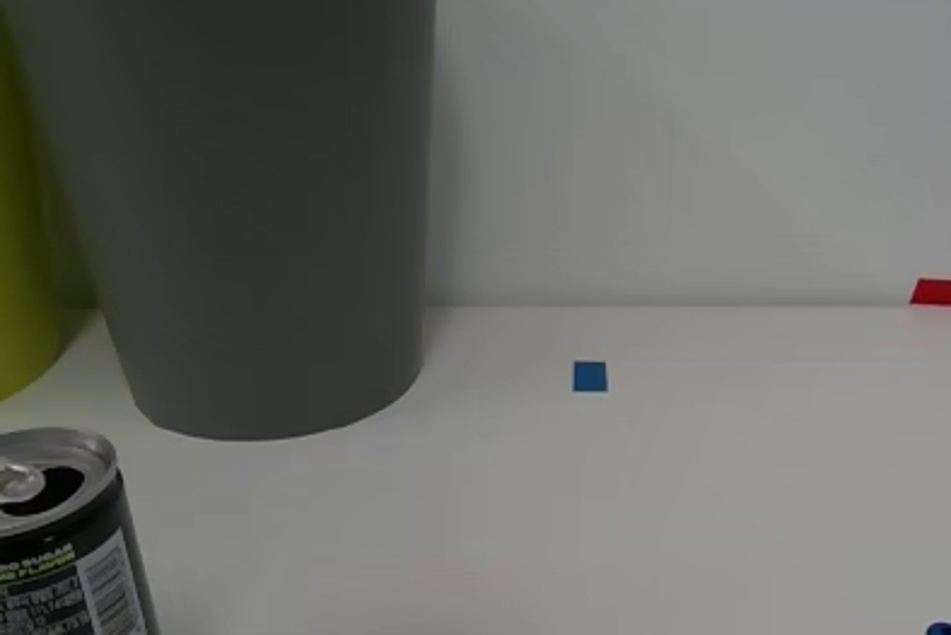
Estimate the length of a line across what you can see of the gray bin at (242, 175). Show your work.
Physical size ≈ 16.2 cm
Edges: (66, 184), (426, 184)
Size in pixels = 426 − 66 = 360 px
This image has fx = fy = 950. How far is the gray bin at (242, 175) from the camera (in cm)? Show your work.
Depth = focal length × physical size ÷ size in pixels = 950 × 16.2 ÷ 360 = 42.8 cm
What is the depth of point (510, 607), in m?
0.36
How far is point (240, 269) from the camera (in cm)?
42.4
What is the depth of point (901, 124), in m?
0.59
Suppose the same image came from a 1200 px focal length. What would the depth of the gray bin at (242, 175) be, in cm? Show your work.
Depth = focal length × physical size ÷ size in pixels = 1200 × 16.2 ÷ 360 = 54.0 cm
